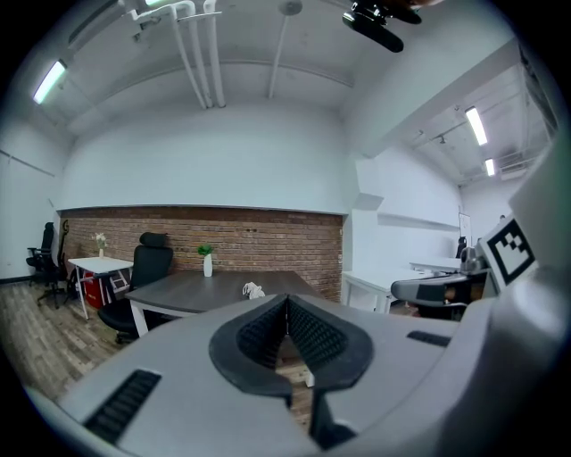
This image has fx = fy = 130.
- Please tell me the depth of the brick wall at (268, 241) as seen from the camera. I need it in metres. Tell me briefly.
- Approximately 1.45m.
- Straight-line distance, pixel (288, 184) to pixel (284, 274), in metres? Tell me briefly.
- Roughly 0.94m in a straight line.
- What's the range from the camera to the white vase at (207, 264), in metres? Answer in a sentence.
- It's about 1.08m away.
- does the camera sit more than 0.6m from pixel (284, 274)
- yes
